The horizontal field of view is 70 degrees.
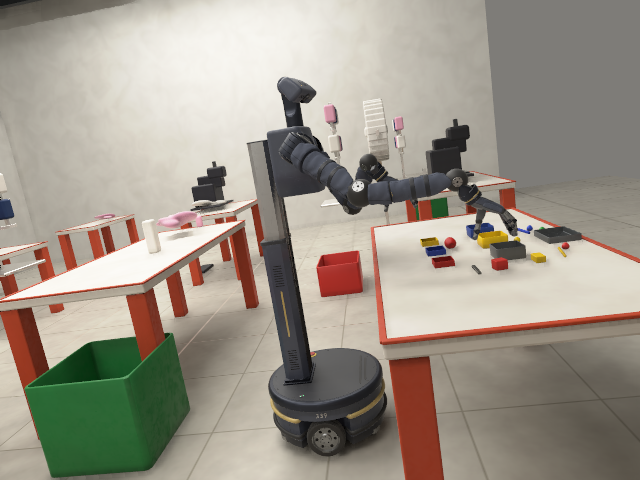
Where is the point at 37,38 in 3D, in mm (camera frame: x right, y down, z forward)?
(-4939, -3523, 7946)

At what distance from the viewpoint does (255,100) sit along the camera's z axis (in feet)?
25.608

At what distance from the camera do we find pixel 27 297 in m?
2.235

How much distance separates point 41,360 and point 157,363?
700 millimetres

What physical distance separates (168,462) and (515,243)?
176.2 centimetres

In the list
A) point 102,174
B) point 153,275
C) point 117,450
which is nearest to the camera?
point 117,450

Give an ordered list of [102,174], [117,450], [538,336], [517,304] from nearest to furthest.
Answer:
1. [538,336]
2. [517,304]
3. [117,450]
4. [102,174]

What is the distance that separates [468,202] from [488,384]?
1.229 m

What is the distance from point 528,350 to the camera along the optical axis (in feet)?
8.328

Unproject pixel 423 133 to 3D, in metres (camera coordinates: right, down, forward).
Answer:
(1.743, -1.793, 7.652)

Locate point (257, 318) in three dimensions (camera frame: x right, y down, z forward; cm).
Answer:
(-51.9, 65.2, 377.5)

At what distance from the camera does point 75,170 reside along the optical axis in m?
8.364

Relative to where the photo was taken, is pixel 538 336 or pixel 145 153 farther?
pixel 145 153

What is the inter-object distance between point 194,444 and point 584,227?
15.352 feet

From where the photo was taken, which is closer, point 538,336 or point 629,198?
point 538,336

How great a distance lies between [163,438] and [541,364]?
6.342ft

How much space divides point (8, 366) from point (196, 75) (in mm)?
5713

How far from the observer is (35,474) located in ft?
6.965

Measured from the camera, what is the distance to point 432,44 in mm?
7362

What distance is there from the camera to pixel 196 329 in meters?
3.745

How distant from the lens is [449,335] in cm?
107.4

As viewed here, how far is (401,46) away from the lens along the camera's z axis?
741.2 centimetres
